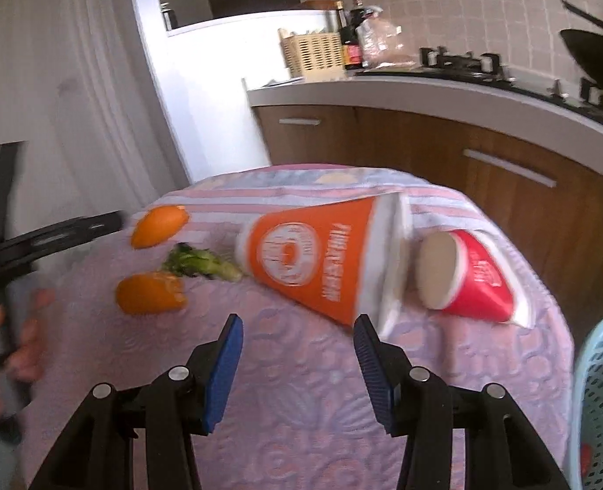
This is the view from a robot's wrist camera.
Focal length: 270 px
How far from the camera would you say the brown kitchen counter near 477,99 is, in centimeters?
It's roughly 26.3 centimeters from the lens.
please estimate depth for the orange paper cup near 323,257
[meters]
Close to 0.165 meters.
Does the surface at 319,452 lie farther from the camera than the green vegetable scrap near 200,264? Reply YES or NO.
NO
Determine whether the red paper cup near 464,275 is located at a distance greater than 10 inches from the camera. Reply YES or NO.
NO
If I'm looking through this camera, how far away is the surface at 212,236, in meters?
Its depth is about 0.295 meters.
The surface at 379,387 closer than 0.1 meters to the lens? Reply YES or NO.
YES
